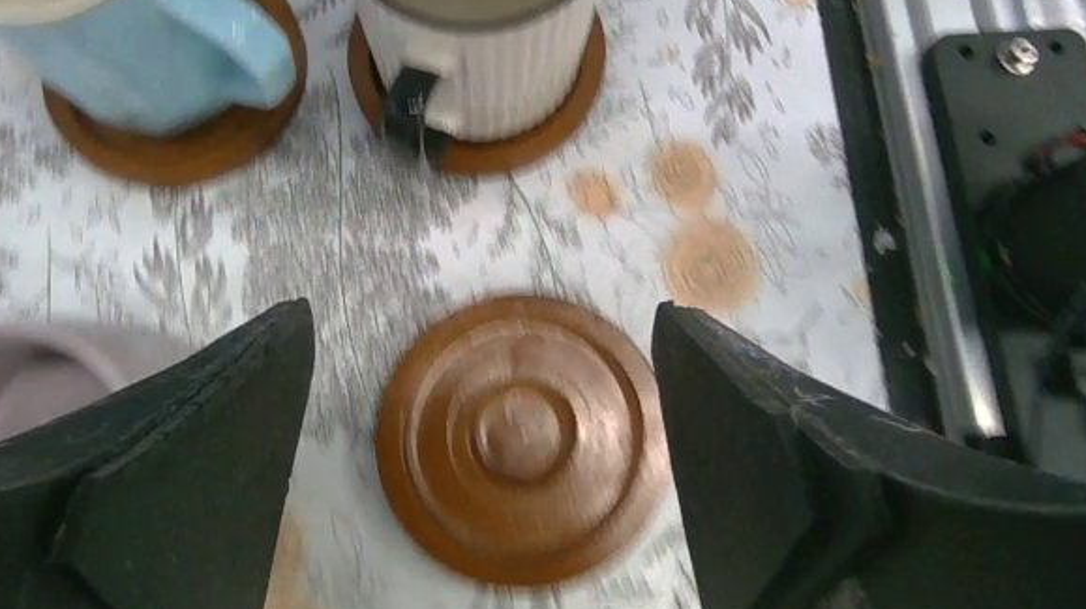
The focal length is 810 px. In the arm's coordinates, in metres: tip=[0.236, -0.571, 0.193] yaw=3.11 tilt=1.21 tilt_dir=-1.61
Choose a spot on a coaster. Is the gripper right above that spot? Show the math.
Coaster: pixel (520, 435)
Spot straight below the gripper: (483, 417)
Offset right in the image ~ 0.013 m
Offset up in the image ~ -0.007 m
Image right, in the arm's axes = (cos(yaw), sin(yaw)) = (cos(3.11), sin(3.11)) = (-1.000, 0.032)
Image up, in the arm's axes = (-sin(yaw), cos(yaw)) = (-0.032, -1.000)
Move = offset right * image right + offset up * image up = 0.013 * (-1.000, 0.032) + (-0.007) * (-0.032, -1.000) = (-0.013, 0.007) m
Goal = tip + move = (0.236, -0.571) + (-0.013, 0.007) = (0.223, -0.564) m
Length of the move = sqrt((-0.013)**2 + 0.007**2) = 0.015 m
Lined up (within 0.02 m)? 0.015 < 0.02, so yes
